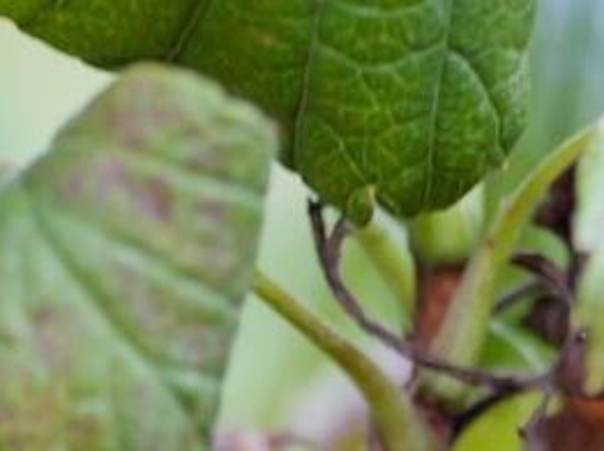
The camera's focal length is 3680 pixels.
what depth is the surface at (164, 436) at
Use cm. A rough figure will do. 14 centimetres.
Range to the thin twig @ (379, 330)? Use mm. 155 millimetres or so.
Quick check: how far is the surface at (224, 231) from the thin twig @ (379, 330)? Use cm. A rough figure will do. It's about 2 centimetres.
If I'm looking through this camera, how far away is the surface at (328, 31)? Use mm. Somewhere near 149 millimetres.
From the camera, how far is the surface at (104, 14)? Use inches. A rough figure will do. The depth is 6 inches.
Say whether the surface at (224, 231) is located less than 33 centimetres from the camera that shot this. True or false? True
